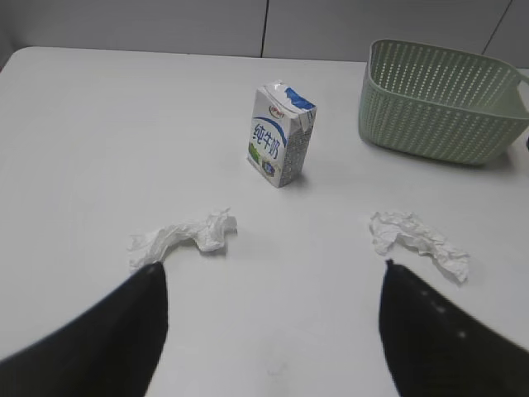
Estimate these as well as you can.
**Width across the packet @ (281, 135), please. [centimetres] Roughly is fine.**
about 7 centimetres

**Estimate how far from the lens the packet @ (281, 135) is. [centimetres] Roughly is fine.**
about 43 centimetres

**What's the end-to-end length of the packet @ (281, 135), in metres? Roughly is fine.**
about 0.11 metres

